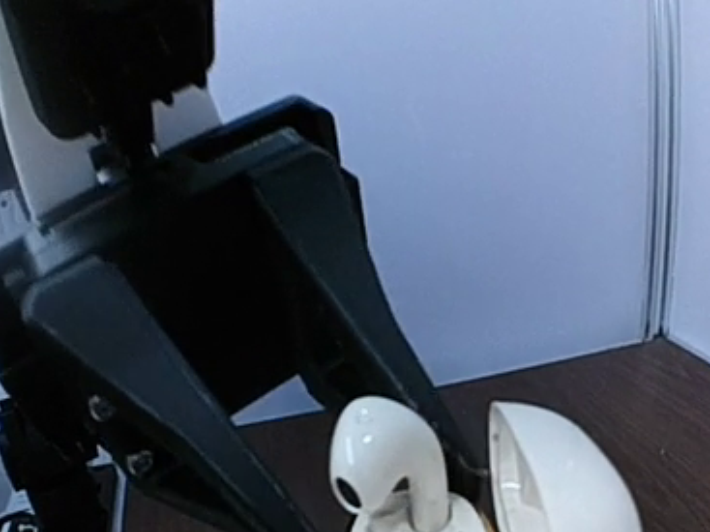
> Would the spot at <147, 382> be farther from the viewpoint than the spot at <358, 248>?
no
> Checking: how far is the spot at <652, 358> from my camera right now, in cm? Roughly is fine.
77
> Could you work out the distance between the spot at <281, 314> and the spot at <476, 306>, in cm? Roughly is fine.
67
